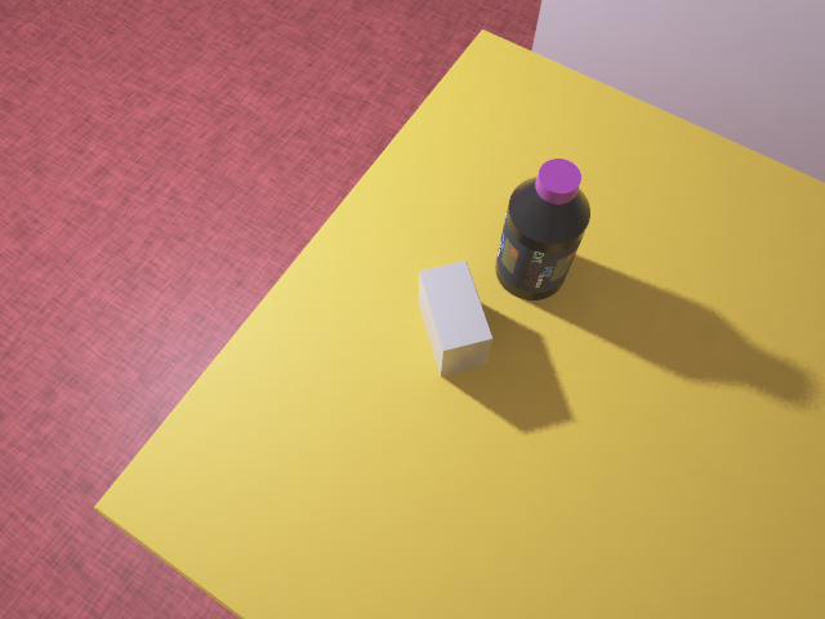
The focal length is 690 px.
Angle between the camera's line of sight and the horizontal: 64°
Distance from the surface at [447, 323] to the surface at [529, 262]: 80mm
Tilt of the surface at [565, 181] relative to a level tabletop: 0°
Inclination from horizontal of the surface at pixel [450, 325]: 0°
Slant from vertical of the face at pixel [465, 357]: 0°
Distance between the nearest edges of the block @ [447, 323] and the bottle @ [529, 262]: 34mm
